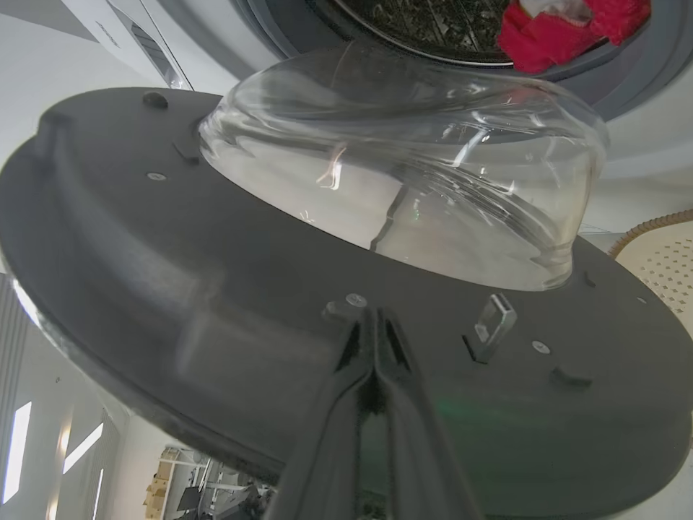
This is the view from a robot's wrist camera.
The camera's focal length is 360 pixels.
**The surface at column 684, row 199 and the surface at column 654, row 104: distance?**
18.5 cm

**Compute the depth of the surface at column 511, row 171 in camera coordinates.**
21.5 cm

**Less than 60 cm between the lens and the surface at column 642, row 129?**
yep

